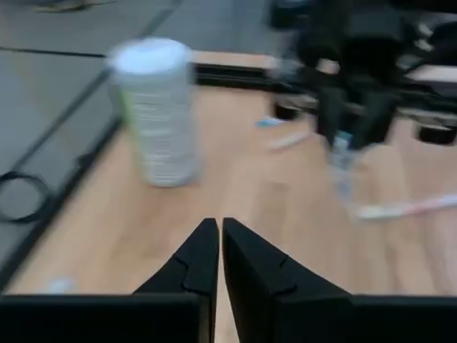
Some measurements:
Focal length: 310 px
Width of the white container greater than 20 cm? no
What's the end-to-end length of the white container in cm? Round it. 22 cm
distance camera the white container
I need it in cm. Round it. 38 cm
